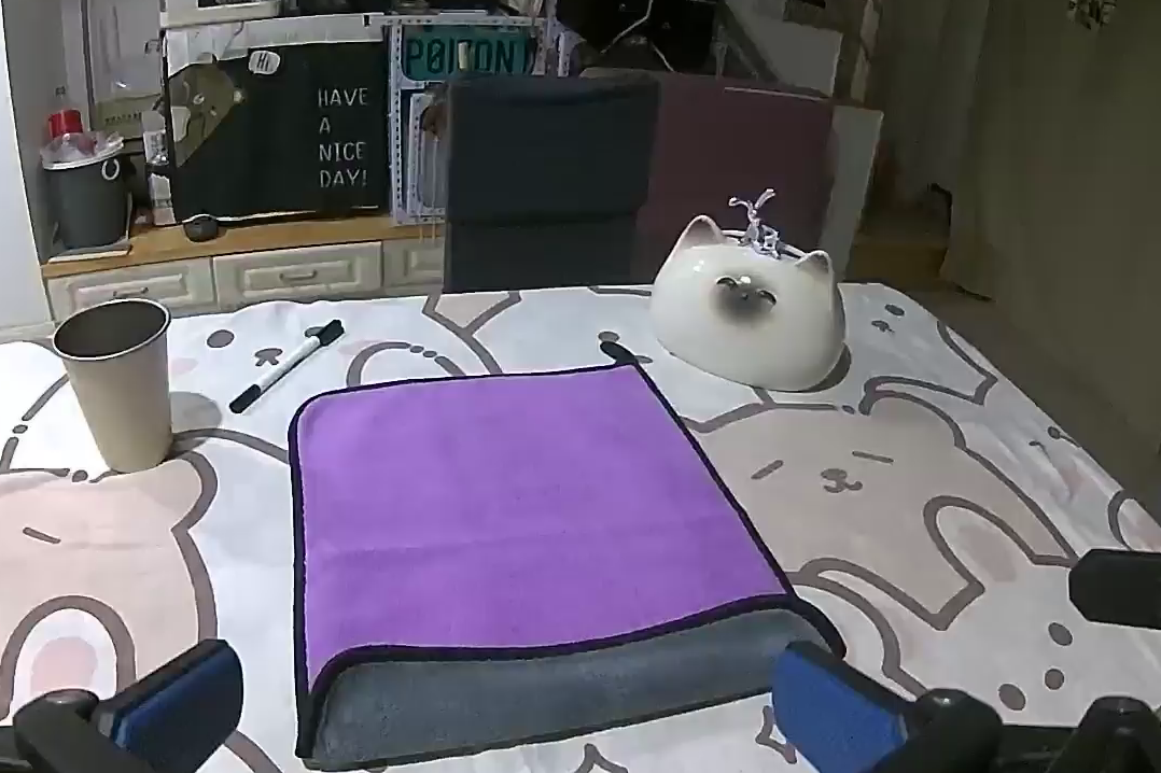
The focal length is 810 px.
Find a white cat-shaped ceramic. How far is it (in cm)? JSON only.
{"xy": [750, 320], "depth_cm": 63.5}
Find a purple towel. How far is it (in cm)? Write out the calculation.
Position in the image: (521, 516)
Edge pixels: (293, 584), (764, 543)
Apparent span = sqrt((764 - 293)^2 + (584 - 543)^2) = 473 px
True span ≈ 29.7 cm
Depth = focal length * true span / apparent span = 810 * 29.7 / 473 = 50.9 cm
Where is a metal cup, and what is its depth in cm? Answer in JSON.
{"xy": [120, 381], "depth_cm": 47.7}
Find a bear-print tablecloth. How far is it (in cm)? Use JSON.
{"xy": [4, 537], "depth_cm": 46.5}
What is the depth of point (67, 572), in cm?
44.8
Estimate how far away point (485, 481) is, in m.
0.54
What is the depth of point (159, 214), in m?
2.13
